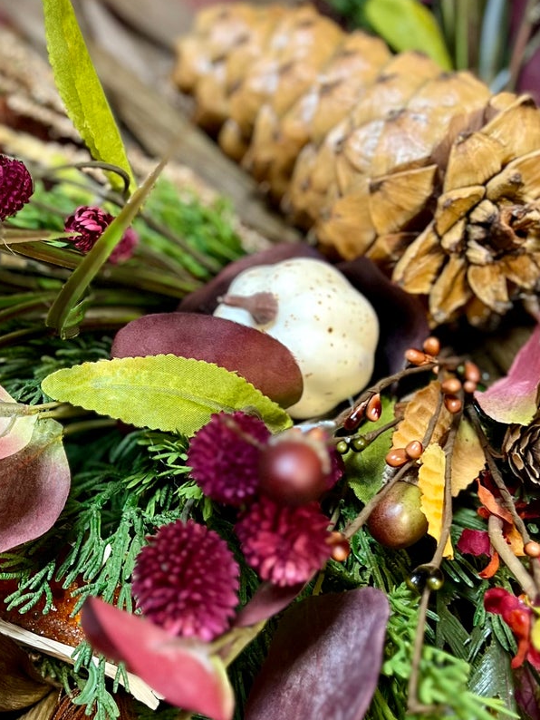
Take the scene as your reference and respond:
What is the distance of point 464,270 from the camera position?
48 centimetres

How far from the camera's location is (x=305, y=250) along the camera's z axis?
20.3 inches

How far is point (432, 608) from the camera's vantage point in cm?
44

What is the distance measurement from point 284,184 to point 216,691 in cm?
30

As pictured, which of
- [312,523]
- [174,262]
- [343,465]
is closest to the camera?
[312,523]

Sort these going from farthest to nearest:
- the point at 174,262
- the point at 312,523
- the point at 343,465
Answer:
the point at 174,262, the point at 343,465, the point at 312,523

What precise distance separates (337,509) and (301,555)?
0.09m

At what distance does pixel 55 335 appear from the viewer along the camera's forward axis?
18.1 inches

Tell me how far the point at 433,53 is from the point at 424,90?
0.30ft

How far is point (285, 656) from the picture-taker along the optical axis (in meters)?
0.40

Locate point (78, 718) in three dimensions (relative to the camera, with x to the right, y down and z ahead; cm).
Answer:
(-7, 12, 44)

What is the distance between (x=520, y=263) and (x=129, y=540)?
18 centimetres

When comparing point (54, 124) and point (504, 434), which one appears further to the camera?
point (54, 124)

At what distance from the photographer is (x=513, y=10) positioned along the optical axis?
2.04ft

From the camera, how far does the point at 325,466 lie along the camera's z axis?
1.18 ft

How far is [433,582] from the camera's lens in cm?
40

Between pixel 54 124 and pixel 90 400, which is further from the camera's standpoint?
pixel 54 124

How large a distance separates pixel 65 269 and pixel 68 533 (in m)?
0.09

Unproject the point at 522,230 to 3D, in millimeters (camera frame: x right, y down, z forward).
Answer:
(91, -47, 478)

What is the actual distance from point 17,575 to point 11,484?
4 centimetres

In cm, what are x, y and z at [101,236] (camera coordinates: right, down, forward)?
(-5, -4, 39)

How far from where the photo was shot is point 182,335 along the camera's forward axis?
1.39 feet
